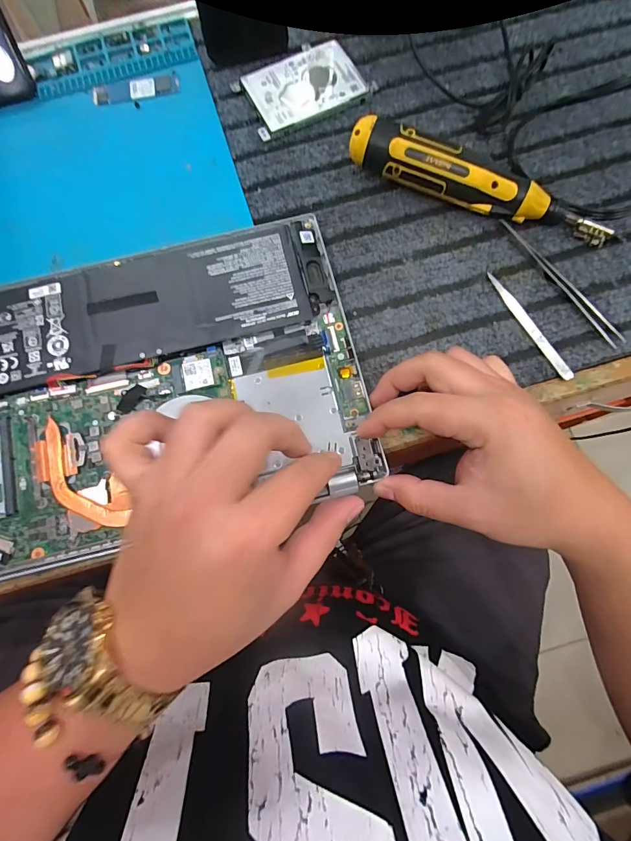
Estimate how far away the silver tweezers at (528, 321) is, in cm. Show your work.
Edge pixels: (487, 273), (571, 380)
Real size parallel to the image plane ≈ 10.4 cm
Size in pixels = sqrt((571 - 487)^2 + (380 - 273)^2) = 136 px
Focal length ≈ 390 px
Distance = focal length * real size / size in pixels = 390 * 10.4 / 136 = 29.8 cm
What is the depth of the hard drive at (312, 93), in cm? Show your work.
Edge pixels: (255, 108), (355, 67)
Real size parallel to the image plane ≈ 9.8 cm
Size in pixels = sqrt((355 - 255)^2 + (108 - 67)^2) = 108 px
Distance = focal length * real size / size in pixels = 390 * 9.8 / 108 = 35.4 cm
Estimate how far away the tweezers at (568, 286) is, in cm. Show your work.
Edge pixels: (500, 220), (616, 345)
Real size parallel to the image plane ≈ 13.4 cm
Size in pixels = sqrt((616 - 500)^2 + (345 - 220)^2) = 171 px
Distance = focal length * real size / size in pixels = 390 * 13.4 / 171 = 30.6 cm
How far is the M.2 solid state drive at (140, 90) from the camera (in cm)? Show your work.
Edge pixels: (92, 99), (179, 82)
Real size parallel to the image plane ≈ 8.0 cm
Size in pixels = sqrt((179 - 92)^2 + (99 - 82)^2) = 89 px
Distance = focal length * real size / size in pixels = 390 * 8.0 / 89 = 35.1 cm
